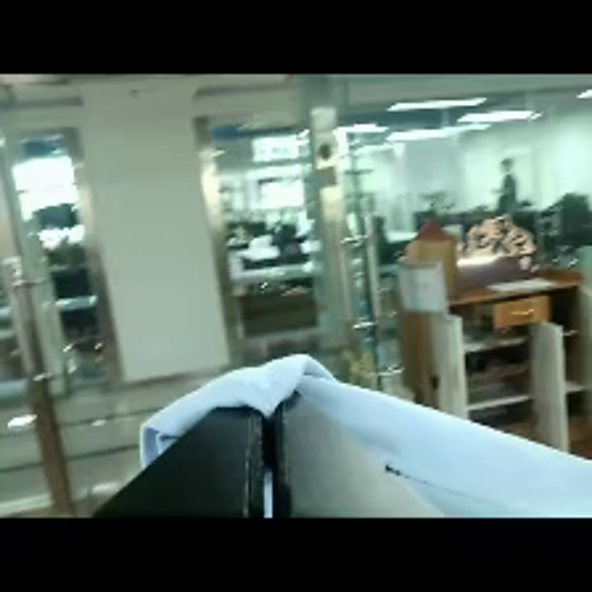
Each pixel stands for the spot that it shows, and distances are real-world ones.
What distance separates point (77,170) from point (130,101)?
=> About 36 cm apart.
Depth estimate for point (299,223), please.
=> Estimated at 280 cm.
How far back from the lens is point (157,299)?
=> Depth: 270 cm.
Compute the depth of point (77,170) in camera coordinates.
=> 259 cm or so.
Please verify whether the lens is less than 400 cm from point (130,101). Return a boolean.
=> True
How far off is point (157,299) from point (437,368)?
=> I get 122 cm.
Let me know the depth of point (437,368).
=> Somewhere near 267 cm.
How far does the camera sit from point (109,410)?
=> Close to 268 cm.
